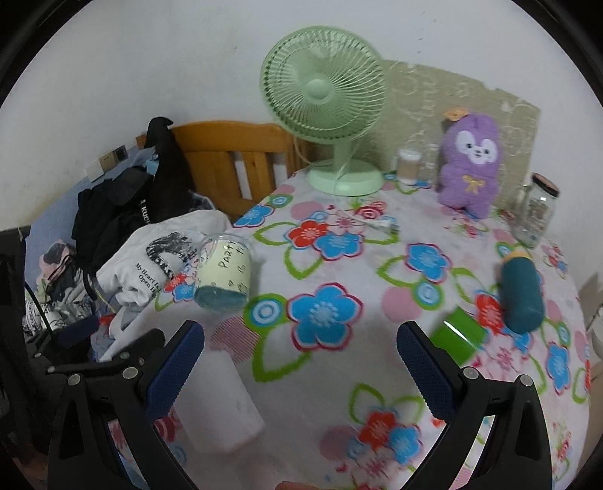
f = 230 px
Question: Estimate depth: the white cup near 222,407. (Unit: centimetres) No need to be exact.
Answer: Roughly 14cm

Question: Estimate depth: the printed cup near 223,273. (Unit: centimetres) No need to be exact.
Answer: Roughly 23cm

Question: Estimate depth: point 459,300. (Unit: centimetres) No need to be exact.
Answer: Roughly 25cm

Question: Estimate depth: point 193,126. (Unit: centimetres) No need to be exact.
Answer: Roughly 67cm

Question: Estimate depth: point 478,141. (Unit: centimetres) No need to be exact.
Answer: Roughly 31cm

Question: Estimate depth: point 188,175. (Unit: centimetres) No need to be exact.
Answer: Roughly 84cm

